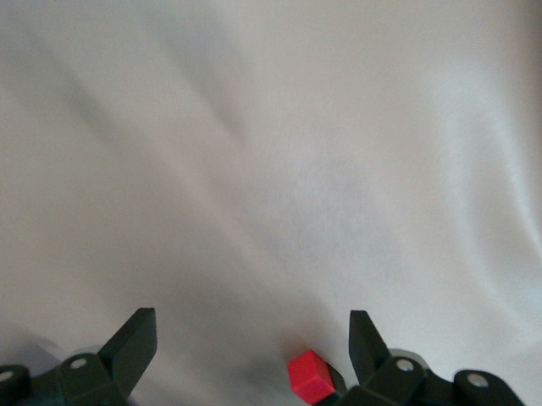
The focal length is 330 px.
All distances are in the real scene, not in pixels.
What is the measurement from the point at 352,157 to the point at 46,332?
0.33 metres

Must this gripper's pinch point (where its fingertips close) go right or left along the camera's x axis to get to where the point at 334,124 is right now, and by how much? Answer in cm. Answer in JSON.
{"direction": "right", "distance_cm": 5.8}

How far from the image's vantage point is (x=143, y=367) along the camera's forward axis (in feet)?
0.45

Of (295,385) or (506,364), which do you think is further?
(506,364)

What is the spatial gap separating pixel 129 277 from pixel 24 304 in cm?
9.9

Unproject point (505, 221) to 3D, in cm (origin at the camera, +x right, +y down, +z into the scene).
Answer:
(22.6, 1.4, 31.7)

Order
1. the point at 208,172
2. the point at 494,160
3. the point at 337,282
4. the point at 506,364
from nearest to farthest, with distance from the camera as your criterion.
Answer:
1. the point at 208,172
2. the point at 494,160
3. the point at 337,282
4. the point at 506,364

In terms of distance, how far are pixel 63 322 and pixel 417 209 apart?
1.136 ft

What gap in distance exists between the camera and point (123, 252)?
0.923ft

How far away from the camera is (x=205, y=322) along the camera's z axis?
1.091ft

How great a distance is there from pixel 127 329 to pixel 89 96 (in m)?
0.17

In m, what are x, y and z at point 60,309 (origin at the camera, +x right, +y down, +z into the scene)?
(-0.196, 0.095, 0.300)

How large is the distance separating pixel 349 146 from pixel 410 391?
20.0 centimetres

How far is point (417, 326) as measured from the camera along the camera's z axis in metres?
0.38

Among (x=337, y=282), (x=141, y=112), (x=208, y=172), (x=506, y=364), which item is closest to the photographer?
(x=141, y=112)

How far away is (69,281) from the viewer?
288 mm

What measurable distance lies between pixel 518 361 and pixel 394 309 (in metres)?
0.22

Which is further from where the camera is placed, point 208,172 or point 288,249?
point 288,249

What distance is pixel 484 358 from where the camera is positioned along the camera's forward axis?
41.5 centimetres

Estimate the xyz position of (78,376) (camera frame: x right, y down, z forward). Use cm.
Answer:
(-6.0, 5.2, 9.9)

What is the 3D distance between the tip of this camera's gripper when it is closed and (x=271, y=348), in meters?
0.22

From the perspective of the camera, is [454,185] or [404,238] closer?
[454,185]

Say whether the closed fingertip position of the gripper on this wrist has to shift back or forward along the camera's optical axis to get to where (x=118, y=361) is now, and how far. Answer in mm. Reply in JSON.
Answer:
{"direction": "back", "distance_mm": 48}

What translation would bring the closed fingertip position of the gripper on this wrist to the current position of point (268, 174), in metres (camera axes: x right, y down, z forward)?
(0.006, -0.088, 0.103)

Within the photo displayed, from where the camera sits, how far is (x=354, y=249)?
31.8 centimetres

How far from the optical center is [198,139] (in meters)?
0.25

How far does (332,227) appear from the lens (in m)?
0.30
